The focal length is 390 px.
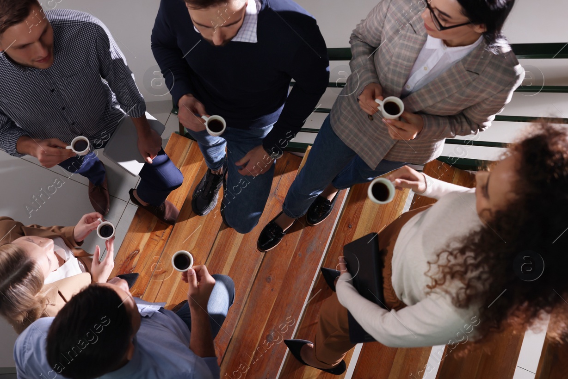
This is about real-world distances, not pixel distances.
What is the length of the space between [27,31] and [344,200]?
6.44 feet

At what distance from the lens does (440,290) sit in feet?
4.04

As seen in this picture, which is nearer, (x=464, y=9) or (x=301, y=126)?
(x=464, y=9)

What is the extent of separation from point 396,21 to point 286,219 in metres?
1.34

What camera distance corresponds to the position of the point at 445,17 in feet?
4.29

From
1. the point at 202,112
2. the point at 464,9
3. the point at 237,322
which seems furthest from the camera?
the point at 237,322

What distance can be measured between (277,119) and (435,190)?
0.82 m

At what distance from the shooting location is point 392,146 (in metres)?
1.80

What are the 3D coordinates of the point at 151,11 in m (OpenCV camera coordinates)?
(-0.94, -1.26, 2.67)

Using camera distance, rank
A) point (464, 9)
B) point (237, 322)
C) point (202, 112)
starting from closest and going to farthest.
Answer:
1. point (464, 9)
2. point (202, 112)
3. point (237, 322)

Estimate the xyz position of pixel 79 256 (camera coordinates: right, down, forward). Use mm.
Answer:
(-1160, 380, 2153)

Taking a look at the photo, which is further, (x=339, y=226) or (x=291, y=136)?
(x=339, y=226)

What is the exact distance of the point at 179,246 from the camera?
8.68ft

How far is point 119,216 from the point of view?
274 cm

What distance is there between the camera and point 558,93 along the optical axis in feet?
8.01

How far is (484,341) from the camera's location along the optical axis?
51.9 inches

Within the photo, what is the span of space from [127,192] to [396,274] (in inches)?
82.1

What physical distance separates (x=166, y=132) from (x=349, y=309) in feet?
6.89

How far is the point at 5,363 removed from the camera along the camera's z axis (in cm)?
224

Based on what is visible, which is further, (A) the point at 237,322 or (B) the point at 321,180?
(A) the point at 237,322

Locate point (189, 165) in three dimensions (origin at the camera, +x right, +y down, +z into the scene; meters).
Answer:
(-0.70, -0.18, 2.86)

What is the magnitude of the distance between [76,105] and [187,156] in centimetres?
106

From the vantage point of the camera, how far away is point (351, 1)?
3418mm
